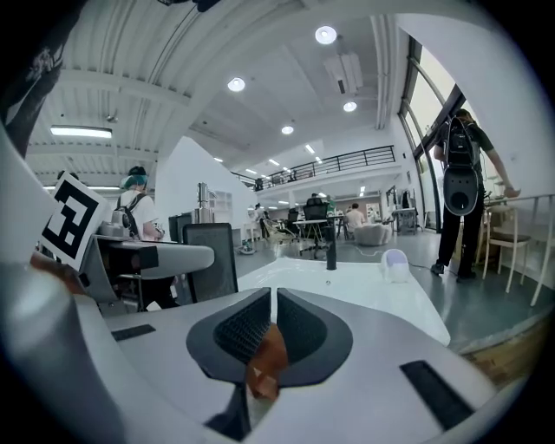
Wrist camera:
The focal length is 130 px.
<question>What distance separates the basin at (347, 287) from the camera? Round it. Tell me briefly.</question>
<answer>Maybe 0.4 metres.</answer>
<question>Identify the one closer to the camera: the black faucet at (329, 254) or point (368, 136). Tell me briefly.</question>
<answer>That would be the black faucet at (329, 254).</answer>
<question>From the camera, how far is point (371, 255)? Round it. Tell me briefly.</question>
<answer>I'd estimate 1.9 metres.</answer>
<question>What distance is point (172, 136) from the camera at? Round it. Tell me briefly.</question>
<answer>It's about 1.8 metres away.</answer>
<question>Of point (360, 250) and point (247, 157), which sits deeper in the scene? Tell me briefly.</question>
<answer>It's point (247, 157).</answer>
